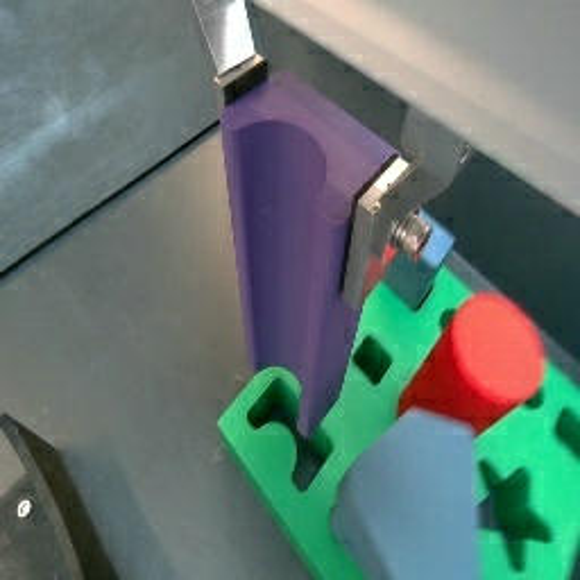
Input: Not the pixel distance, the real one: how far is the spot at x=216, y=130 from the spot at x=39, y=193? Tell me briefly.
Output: Approximately 0.22 metres.
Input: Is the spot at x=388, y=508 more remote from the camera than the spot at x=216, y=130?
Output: No.
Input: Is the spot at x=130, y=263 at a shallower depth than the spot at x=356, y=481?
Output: No.
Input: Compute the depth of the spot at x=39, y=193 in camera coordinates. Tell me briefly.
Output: That's 0.38 metres.
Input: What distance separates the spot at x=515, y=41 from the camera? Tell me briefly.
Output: Around 0.06 metres.
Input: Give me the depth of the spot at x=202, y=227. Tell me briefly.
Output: Depth: 0.41 metres.
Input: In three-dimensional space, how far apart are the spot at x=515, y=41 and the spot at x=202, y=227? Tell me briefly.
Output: That's roughly 0.38 metres.
